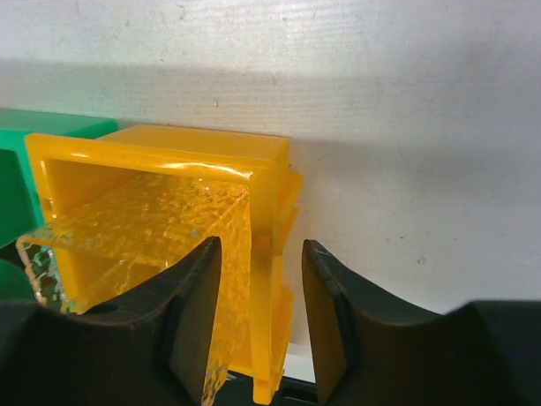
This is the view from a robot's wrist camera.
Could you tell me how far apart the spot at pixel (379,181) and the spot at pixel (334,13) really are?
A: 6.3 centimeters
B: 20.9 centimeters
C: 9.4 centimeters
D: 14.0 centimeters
C

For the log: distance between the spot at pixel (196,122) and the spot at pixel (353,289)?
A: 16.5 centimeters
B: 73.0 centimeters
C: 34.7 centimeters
A

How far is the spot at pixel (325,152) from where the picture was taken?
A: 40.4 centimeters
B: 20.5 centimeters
B

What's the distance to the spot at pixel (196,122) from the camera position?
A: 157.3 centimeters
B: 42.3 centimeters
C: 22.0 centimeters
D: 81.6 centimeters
C

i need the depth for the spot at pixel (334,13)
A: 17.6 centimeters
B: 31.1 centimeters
A

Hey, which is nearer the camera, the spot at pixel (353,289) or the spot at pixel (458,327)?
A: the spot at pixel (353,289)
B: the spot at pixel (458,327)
B

